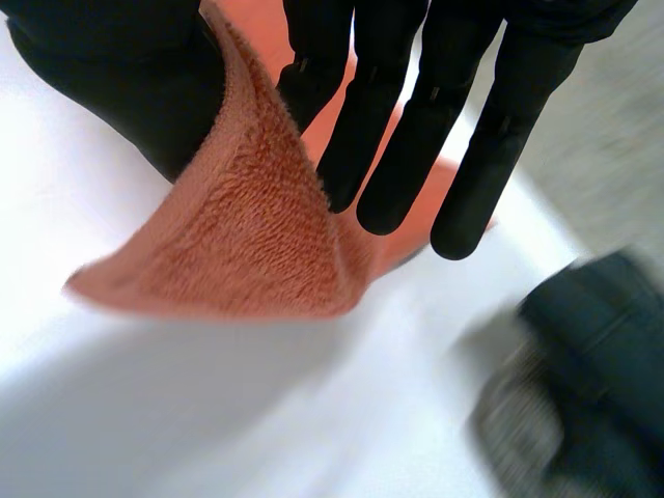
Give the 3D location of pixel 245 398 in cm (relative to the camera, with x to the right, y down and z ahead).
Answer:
(-3.8, 7.1, 18.8)

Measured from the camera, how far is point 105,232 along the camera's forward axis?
0.623ft

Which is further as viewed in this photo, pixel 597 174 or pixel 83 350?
pixel 597 174

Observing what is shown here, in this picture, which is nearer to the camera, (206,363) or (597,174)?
(206,363)

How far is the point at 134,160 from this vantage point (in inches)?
8.43

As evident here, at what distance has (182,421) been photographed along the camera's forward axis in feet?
0.56

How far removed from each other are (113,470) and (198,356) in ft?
0.17

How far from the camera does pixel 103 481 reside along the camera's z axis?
0.15m

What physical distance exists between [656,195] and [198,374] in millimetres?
570

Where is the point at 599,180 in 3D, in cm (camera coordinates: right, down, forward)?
(35.2, -8.5, 52.7)

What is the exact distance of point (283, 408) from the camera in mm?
196

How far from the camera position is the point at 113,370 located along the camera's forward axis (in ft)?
0.55

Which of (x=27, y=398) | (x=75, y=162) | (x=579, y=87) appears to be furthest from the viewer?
(x=579, y=87)

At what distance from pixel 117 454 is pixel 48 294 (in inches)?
2.80

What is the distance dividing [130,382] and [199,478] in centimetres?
4.9

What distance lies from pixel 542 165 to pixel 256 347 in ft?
1.70

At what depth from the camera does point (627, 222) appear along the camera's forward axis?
0.52 meters

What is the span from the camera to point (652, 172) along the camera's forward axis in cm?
49.2

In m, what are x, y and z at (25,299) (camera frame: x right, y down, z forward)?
(-0.123, 0.022, 0.164)

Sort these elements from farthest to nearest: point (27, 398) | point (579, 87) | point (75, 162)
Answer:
point (579, 87) → point (75, 162) → point (27, 398)

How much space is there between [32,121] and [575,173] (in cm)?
58.8

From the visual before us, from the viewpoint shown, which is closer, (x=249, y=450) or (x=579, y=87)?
(x=249, y=450)

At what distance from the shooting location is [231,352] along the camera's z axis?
0.635 feet
